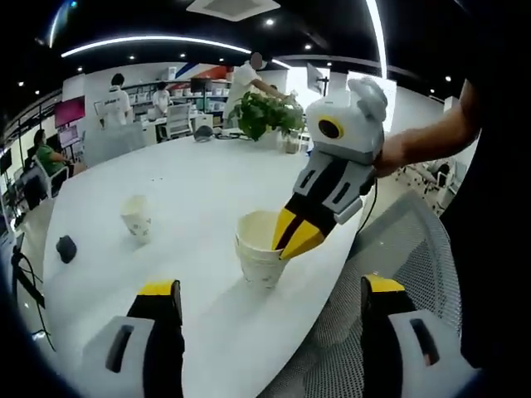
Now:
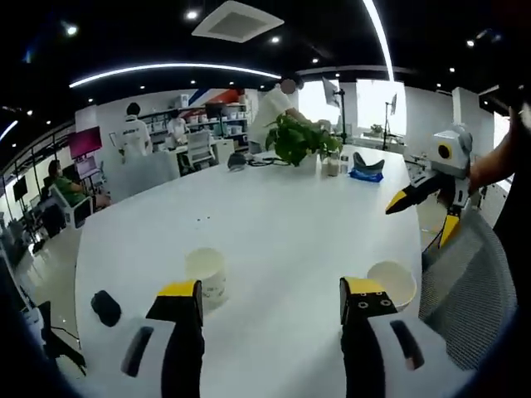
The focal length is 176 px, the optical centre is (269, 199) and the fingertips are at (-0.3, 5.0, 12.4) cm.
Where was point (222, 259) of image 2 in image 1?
[148, 202]
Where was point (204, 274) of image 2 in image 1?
[129, 212]
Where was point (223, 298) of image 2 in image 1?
[148, 240]
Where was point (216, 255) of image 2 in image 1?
[145, 199]
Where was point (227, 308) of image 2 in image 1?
[149, 248]
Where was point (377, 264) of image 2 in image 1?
[253, 213]
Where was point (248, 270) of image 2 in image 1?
[176, 221]
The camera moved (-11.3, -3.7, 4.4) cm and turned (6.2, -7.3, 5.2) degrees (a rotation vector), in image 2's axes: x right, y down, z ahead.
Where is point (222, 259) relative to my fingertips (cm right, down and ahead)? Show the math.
Match in image 1: (148, 202)
Lens distortion: too large to triangulate
Depth by eye ≈ 25.4 cm
Right of the camera ≈ -7.3 cm
Down from the camera ≈ 9.3 cm
From the fingertips = (right, down, depth) − fingertips = (-7.3, 9.3, 25.4) − (-0.3, 5.0, 12.4) = (-7.0, 4.3, 13.0) cm
Between the fingers? no
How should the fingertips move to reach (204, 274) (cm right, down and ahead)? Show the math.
Match in image 1: (129, 212)
Lens distortion: too large to triangulate
Depth by eye ≈ 22.4 cm
Right of the camera ≈ -9.3 cm
Down from the camera ≈ 10.9 cm
From the fingertips = (right, down, depth) − fingertips = (-9.3, 10.9, 22.4) − (-0.3, 5.0, 12.4) = (-9.0, 5.9, 10.0) cm
Between the fingers? no
